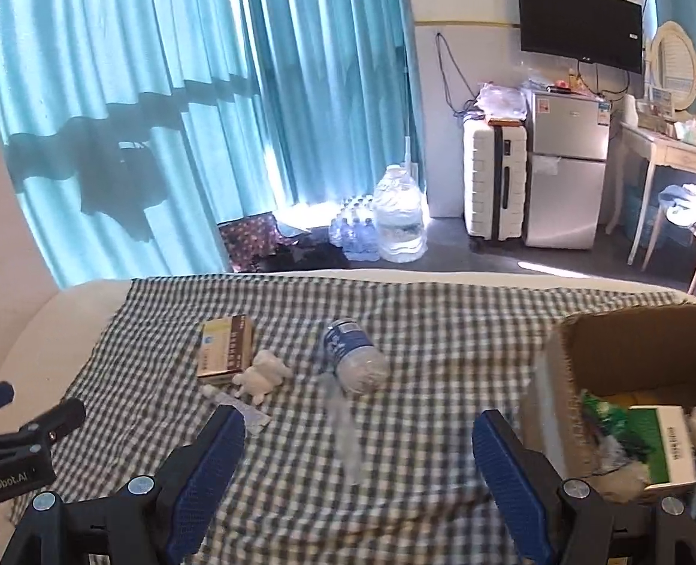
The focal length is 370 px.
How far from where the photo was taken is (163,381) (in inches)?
19.90

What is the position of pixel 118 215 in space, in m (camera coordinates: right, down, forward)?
(-0.773, -0.243, 1.067)

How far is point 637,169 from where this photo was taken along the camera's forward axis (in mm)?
1507

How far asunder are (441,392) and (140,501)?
1.335ft

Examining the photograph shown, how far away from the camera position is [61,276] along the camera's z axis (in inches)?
35.81

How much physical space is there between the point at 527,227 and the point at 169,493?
189.7 centimetres

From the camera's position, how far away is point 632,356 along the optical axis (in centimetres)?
31.1

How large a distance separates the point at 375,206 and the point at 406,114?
66.8 cm

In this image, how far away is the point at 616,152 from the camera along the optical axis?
60.86 inches

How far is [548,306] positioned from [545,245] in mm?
1435

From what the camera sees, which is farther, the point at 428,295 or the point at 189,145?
the point at 189,145

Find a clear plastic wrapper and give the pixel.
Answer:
(341, 430)

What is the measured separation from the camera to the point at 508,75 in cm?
158.7

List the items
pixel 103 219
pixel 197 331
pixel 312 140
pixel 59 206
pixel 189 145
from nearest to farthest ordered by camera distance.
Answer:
pixel 197 331 < pixel 59 206 < pixel 103 219 < pixel 189 145 < pixel 312 140

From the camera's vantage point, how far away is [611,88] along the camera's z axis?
4.685 feet

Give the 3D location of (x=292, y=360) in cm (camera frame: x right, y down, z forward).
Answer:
(-7.8, 10.9, 50.9)

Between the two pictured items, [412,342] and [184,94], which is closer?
[412,342]

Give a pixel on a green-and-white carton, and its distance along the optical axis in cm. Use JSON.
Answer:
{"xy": [666, 444], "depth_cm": 22.5}

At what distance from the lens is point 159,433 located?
436 mm
